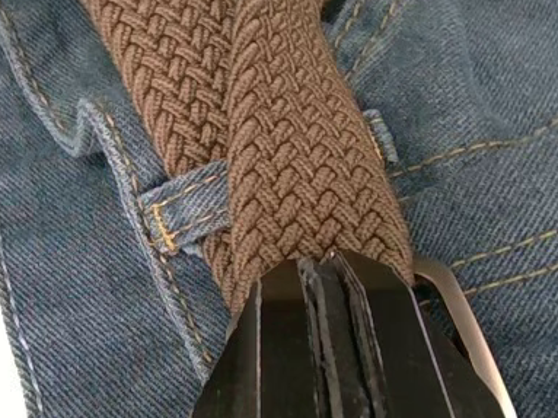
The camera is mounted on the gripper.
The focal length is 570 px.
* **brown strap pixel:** (290, 127)
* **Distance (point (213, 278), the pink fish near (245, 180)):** Can't see any pink fish.
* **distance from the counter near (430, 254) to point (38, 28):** No counter visible.
